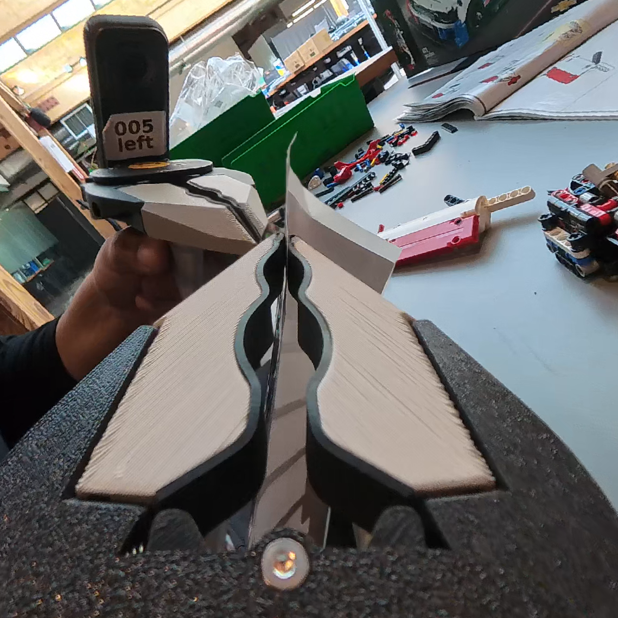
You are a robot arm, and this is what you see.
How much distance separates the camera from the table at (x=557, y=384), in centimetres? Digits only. 20.4
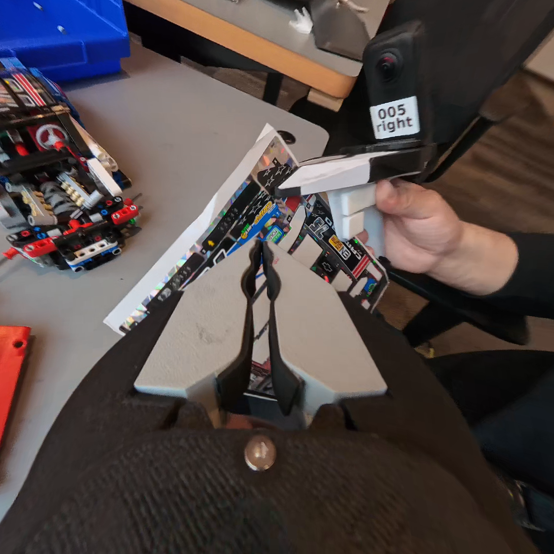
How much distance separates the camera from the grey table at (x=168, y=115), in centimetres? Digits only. 35.2
